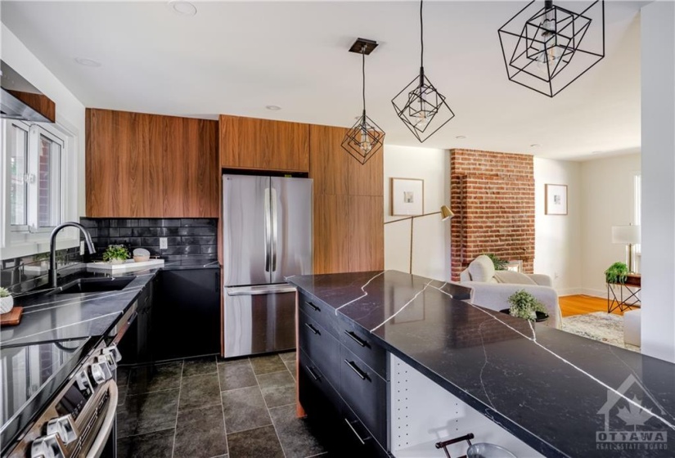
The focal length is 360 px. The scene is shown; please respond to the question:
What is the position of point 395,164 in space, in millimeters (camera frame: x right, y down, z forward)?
(841, -930, 5207)

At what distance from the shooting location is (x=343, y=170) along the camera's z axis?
4.06 meters

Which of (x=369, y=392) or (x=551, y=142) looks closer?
(x=369, y=392)

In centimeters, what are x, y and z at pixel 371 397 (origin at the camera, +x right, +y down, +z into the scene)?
(13, 64, 136)

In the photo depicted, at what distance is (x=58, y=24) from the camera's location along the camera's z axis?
2004mm

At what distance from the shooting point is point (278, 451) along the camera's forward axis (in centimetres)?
207

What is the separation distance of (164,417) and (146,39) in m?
2.43

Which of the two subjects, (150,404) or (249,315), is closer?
(150,404)

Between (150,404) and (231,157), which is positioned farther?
(231,157)

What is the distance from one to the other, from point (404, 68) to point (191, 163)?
7.77 ft

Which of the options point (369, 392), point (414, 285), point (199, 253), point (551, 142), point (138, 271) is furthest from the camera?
point (551, 142)

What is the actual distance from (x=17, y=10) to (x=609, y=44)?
341 centimetres

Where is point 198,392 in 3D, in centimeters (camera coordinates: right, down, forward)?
(-108, 127, 279)

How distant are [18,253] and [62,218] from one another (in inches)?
38.2

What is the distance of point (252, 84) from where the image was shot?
9.43 ft

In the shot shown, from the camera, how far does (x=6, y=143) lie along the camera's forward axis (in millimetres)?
2016

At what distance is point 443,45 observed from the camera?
2.26 metres

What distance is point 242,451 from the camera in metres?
2.06

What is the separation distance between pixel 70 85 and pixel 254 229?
6.11ft

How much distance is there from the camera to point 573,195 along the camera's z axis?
6.53 m

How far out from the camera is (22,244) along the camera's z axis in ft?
7.23

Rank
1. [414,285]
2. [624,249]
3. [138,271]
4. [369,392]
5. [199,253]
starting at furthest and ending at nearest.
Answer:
[624,249]
[199,253]
[138,271]
[414,285]
[369,392]

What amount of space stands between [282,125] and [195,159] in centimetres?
97
